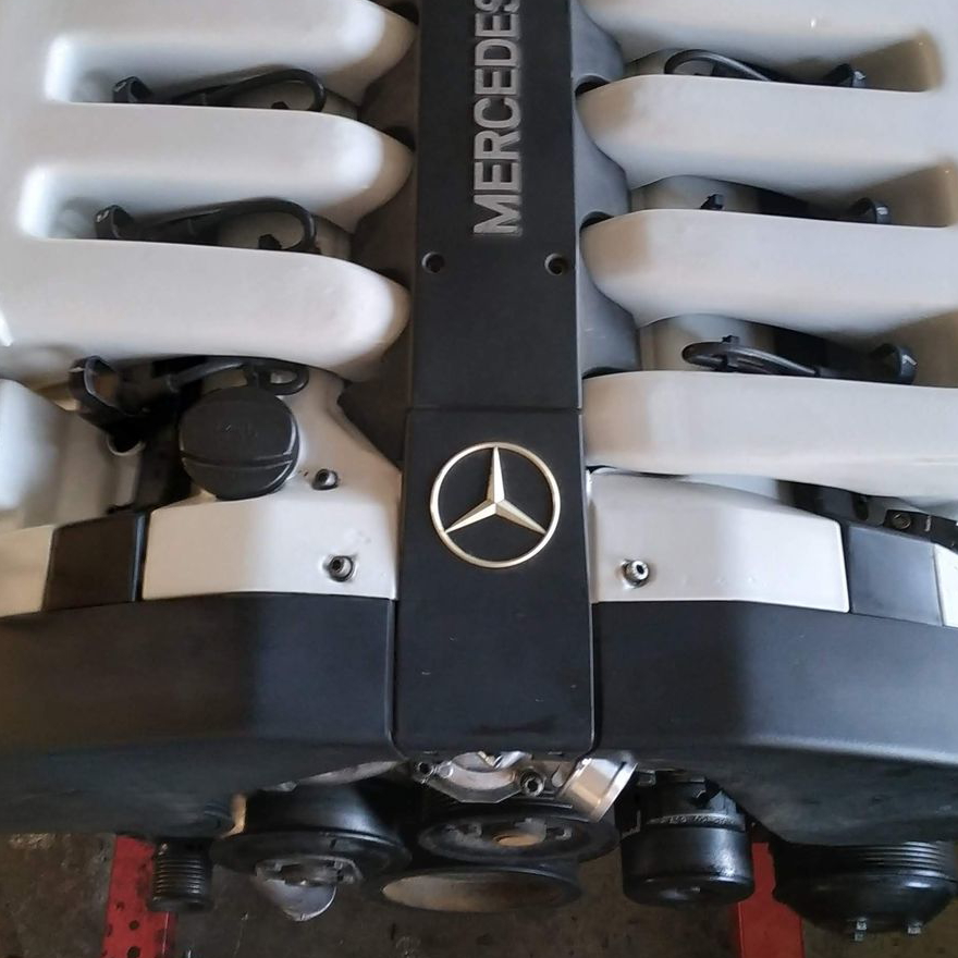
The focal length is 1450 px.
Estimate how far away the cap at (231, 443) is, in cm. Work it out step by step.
Opposite edges: (177, 443), (300, 443)
Physical size ≈ 6.7 cm
Size in pixels = 300 − 177 = 123 px
Distance = focal length × physical size ÷ size in pixels = 1450 × 6.7 ÷ 123 = 79.0 cm
